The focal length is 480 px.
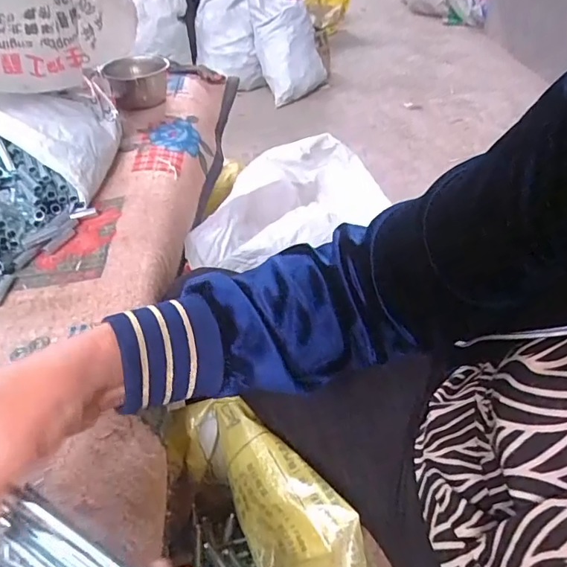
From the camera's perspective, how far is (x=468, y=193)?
0.281 metres

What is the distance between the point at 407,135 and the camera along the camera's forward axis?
1889 millimetres

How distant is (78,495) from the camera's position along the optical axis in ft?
1.091

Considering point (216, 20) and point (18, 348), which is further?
point (216, 20)

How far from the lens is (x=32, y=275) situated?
0.522 metres

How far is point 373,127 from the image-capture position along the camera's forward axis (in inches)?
74.94

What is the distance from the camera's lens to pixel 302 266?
350 millimetres

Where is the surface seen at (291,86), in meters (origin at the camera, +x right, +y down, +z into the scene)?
(0.036, -0.909, 2.182)

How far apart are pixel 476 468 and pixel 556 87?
0.248m

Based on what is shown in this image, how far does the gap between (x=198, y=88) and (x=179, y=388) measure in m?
0.812

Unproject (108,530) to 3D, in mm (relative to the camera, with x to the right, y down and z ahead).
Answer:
(-120, 170, 329)

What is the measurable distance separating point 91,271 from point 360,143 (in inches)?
58.56

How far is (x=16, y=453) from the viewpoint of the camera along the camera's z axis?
0.235 meters

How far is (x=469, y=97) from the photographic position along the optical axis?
2166 mm

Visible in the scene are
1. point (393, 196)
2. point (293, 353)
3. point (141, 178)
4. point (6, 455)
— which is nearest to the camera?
point (6, 455)

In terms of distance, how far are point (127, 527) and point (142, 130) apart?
643 millimetres

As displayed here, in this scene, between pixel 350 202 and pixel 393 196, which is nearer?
pixel 350 202

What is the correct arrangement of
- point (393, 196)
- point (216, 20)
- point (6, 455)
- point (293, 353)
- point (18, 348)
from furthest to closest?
point (216, 20) → point (393, 196) → point (18, 348) → point (293, 353) → point (6, 455)

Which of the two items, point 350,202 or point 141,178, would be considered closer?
point 141,178

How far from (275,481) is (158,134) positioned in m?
0.565

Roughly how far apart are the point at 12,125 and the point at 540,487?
630 millimetres

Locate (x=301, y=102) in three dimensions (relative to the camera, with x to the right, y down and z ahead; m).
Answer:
(0.085, -0.853, 2.227)

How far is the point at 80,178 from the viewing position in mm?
597
